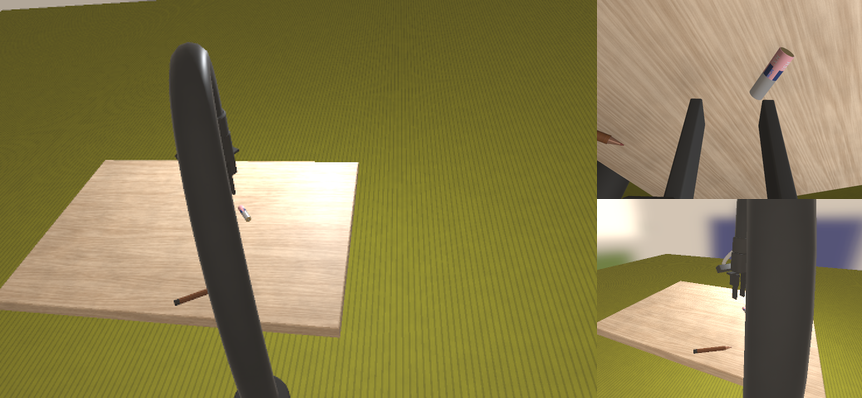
What distance separates point (661, 27) from the battery @ (771, 72)? Reply in plain English.
Answer: The battery @ (771, 72) lies at a distance from point (661, 27) of about 9.8 cm.
Can you tell if the battery @ (771, 72) is closer to the camera than point (624, 112)? Return a boolean.
Answer: true
35 cm: is point (814, 47) farther than that from the camera? Return a boolean.
Answer: false
Find the real distance, not the image one, between point (618, 28) and point (651, 160). Reply in plain English.
Answer: Measured in 3D, the distance from point (618, 28) to point (651, 160) is 19.1 cm.
Which is the far one, point (651, 160) or point (618, 28)? Reply in plain English.
Answer: In this photo, of point (651, 160) and point (618, 28), the more distant one is point (651, 160).
